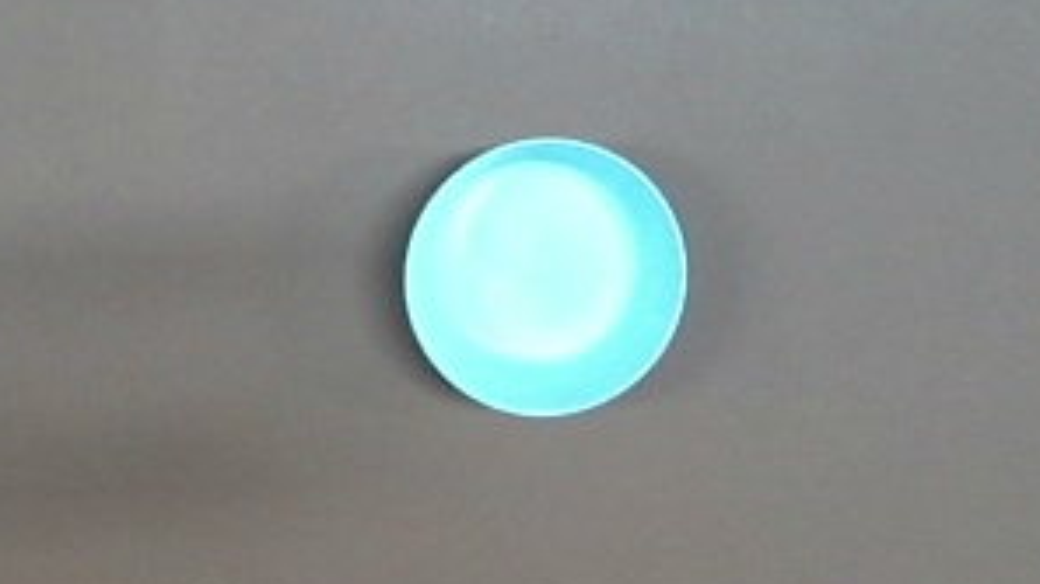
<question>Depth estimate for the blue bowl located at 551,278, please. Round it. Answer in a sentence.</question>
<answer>From the viewpoint of this photo, the blue bowl located at 551,278 is 61 cm away.</answer>
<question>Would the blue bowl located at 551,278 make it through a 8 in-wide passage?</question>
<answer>yes</answer>
